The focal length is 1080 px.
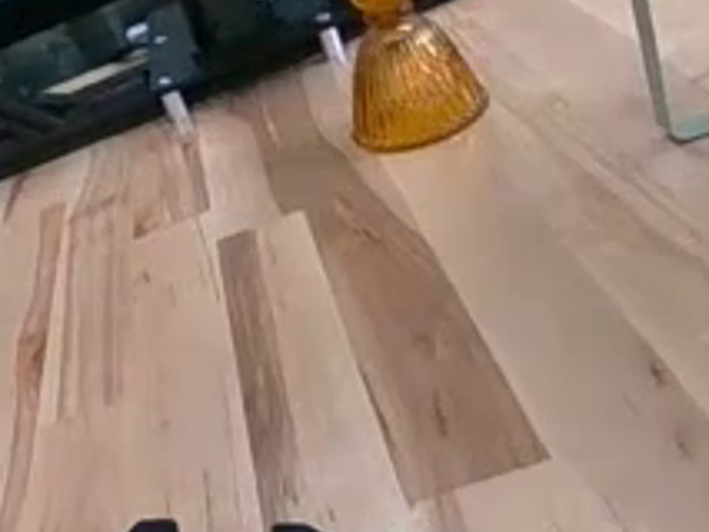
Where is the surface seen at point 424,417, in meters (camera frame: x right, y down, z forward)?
(0.022, 0.050, 0.365)

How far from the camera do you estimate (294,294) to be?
463mm

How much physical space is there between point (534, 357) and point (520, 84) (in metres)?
0.236

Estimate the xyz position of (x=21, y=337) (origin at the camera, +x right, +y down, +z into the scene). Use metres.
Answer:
(-0.161, 0.034, 0.506)

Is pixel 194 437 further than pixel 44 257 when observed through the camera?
No

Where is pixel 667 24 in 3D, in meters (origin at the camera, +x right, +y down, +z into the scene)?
(0.149, -0.117, 0.588)

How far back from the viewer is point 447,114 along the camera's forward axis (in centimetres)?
55.2

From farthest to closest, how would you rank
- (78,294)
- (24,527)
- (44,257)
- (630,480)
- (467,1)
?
(467,1) → (44,257) → (78,294) → (24,527) → (630,480)

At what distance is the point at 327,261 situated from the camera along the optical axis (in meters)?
0.480

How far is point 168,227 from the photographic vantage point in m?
0.566

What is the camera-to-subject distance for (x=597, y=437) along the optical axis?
0.335 meters

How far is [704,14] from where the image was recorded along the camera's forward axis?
585 mm

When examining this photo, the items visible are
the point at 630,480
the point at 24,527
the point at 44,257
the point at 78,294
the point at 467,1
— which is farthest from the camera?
the point at 467,1

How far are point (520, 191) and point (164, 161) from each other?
0.820ft

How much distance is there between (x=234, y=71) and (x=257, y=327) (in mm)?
311

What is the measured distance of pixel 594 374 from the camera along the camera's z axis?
14.25 inches

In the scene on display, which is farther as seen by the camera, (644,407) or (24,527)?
(24,527)

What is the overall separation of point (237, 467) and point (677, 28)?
1.110 ft

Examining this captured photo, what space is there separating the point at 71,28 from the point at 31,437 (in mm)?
731

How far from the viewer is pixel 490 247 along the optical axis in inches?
17.61

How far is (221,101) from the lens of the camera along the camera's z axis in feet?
2.328

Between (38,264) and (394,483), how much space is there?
309mm

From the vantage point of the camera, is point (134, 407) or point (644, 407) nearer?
point (644, 407)
